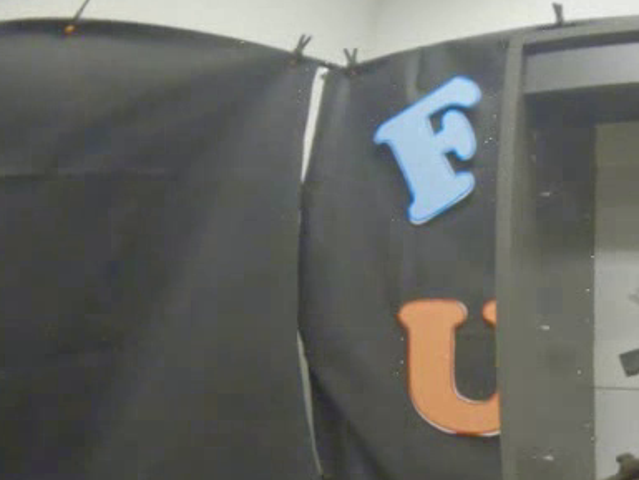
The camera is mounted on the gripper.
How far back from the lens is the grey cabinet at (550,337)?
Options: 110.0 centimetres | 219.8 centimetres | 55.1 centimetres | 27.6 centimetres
55.1 centimetres

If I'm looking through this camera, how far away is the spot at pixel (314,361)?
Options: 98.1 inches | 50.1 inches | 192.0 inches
50.1 inches

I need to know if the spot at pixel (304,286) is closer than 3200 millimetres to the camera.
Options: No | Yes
Yes

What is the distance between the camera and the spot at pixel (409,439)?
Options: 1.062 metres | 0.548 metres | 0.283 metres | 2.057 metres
1.062 metres

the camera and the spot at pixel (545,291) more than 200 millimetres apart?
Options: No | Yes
Yes

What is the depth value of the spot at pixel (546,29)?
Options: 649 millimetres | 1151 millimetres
1151 millimetres

